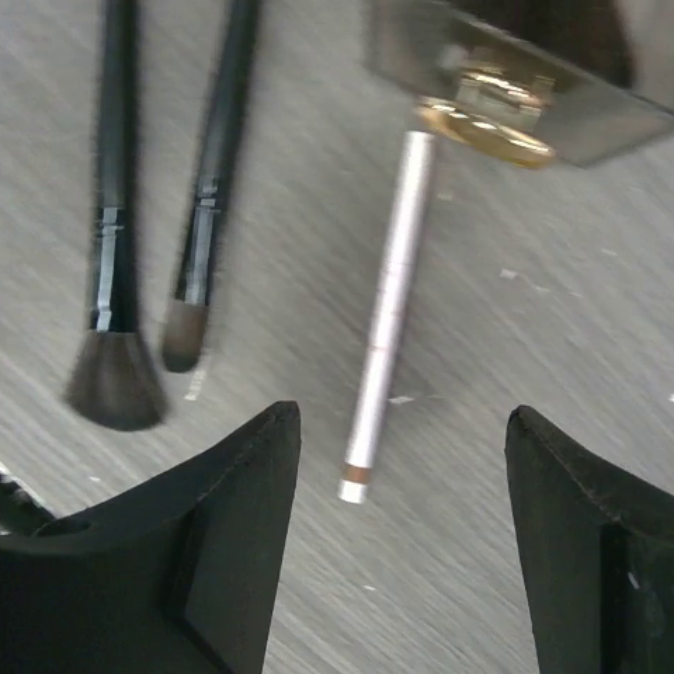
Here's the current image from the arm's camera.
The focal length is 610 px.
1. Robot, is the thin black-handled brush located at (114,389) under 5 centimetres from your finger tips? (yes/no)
No
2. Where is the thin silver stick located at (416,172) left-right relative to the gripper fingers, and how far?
My estimate is 0.5 centimetres to the right.
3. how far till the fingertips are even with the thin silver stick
About 8.9 centimetres, forward only.
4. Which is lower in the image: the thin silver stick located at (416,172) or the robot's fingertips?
In the image, the robot's fingertips appear lower than the thin silver stick located at (416,172).
